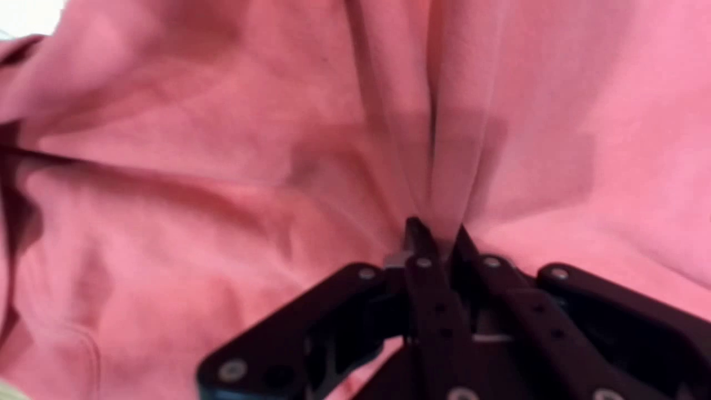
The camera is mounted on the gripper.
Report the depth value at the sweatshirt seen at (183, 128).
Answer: Its depth is about 17.3cm.
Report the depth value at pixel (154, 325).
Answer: Its depth is about 20.8cm.
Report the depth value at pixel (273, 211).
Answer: Its depth is about 18.7cm.
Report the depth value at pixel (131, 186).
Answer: Its depth is about 18.9cm.
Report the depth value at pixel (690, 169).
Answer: Its depth is about 18.1cm.
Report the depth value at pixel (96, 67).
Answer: Its depth is about 16.5cm.
